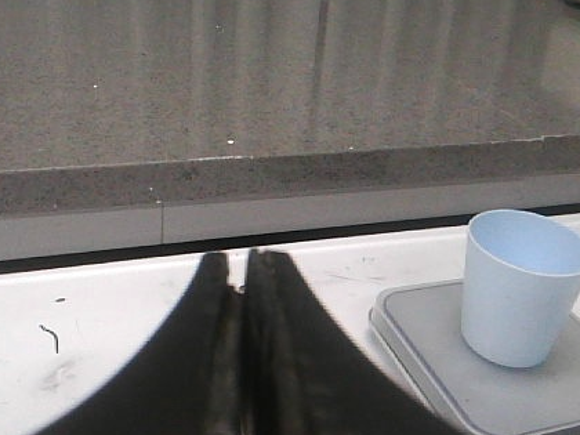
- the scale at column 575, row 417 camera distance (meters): 0.414
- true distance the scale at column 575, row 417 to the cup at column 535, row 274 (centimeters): 9.5
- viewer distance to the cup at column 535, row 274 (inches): 15.8
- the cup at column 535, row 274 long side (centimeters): 9.9
